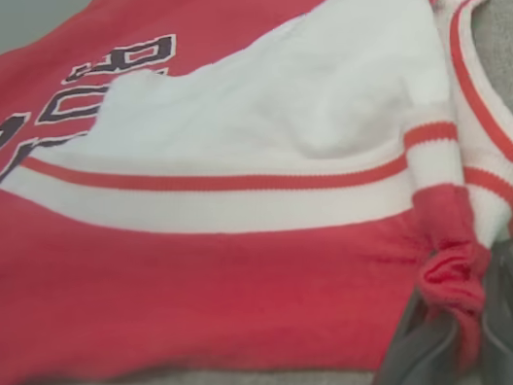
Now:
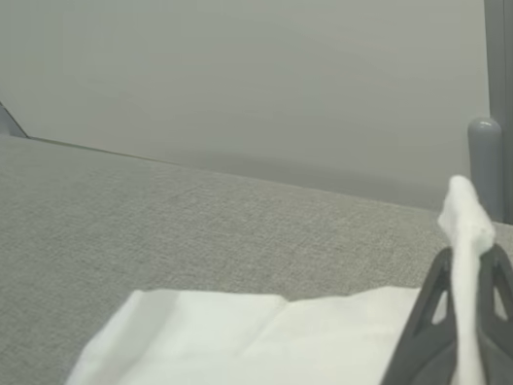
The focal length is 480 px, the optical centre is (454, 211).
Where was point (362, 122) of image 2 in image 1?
hidden
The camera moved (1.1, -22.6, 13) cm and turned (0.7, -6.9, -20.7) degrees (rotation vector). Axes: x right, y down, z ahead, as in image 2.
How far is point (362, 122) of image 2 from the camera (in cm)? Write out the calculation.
Same point in image 1: hidden, so can't triangulate
Estimated depth: about 59.6 cm
